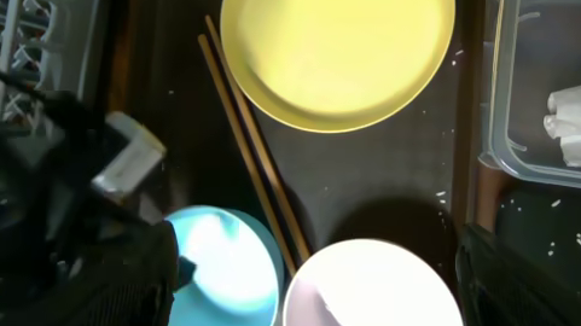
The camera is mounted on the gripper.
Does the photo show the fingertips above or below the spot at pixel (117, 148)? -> below
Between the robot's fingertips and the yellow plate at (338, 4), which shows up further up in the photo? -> the yellow plate at (338, 4)
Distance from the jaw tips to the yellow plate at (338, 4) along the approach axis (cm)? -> 25.7
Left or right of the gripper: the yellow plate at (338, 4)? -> right
